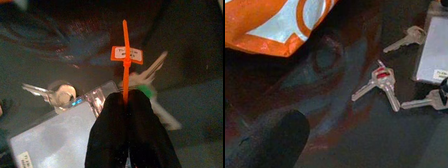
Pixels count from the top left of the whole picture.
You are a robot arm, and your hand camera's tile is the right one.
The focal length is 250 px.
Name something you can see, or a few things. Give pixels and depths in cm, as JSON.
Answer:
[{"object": "keys", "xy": [378, 83], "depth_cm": 24.2}]

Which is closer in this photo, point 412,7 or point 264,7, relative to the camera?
point 264,7

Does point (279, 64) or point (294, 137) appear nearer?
point (294, 137)

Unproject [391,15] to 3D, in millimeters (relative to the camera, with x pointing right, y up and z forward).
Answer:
(65, 80, 302)

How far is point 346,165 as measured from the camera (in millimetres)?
207

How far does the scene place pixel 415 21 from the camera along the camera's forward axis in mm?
289

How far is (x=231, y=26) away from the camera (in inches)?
9.55

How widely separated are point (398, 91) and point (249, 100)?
147mm

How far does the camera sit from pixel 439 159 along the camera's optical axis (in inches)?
7.85

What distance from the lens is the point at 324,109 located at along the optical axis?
241 millimetres

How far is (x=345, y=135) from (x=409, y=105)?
0.064m

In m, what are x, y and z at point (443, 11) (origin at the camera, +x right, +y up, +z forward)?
(0.121, 0.082, 0.284)

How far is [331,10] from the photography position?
32.1 centimetres

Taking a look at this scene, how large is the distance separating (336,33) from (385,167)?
0.163 m

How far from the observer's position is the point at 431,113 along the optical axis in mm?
221

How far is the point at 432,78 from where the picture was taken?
234 millimetres

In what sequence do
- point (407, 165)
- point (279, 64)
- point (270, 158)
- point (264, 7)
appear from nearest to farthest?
1. point (270, 158)
2. point (407, 165)
3. point (264, 7)
4. point (279, 64)
